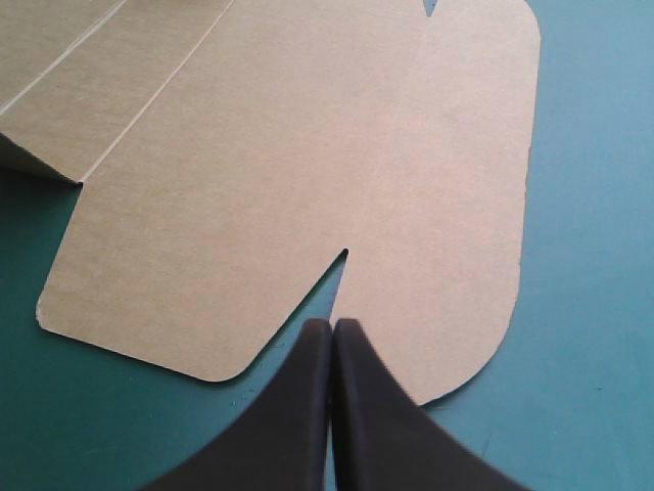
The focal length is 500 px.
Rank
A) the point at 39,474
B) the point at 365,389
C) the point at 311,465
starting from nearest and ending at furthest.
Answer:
the point at 311,465 < the point at 365,389 < the point at 39,474

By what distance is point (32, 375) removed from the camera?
24.6 centimetres

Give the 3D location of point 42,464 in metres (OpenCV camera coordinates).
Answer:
(-0.125, 0.107, 0.225)

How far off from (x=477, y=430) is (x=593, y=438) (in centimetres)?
5.1

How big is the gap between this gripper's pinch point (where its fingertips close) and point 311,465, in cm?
5.8

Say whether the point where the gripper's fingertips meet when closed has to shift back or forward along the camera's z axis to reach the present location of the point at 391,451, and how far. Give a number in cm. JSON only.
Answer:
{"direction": "back", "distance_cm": 5.4}

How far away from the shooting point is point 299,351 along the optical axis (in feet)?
0.331

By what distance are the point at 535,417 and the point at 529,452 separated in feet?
0.052

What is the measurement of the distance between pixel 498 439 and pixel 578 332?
0.071 m

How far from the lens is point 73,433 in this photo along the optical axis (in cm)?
23.2

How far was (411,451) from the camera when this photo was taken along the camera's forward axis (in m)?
0.069

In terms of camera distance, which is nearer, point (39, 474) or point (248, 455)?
point (248, 455)

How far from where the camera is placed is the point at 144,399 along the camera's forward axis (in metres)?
0.242

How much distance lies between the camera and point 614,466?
22.2 cm

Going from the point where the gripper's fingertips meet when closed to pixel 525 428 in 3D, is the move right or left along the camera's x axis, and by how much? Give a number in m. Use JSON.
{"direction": "right", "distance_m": 0.089}

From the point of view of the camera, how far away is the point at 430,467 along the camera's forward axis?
0.064 metres

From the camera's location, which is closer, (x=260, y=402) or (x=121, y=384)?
(x=260, y=402)

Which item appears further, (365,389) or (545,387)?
(545,387)

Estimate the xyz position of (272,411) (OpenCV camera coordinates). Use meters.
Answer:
(-0.008, 0.030, 0.079)

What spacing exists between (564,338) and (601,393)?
2.9cm

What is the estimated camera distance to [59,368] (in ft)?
0.816

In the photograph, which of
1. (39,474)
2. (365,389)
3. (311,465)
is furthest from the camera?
(39,474)

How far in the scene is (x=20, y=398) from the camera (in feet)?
0.788

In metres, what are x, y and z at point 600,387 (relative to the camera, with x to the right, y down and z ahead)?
(0.130, 0.078, 0.241)

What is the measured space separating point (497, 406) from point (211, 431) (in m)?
0.132

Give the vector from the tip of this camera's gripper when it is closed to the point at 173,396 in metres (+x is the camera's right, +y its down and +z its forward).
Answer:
(-0.074, 0.051, 0.121)

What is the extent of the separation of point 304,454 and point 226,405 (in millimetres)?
189
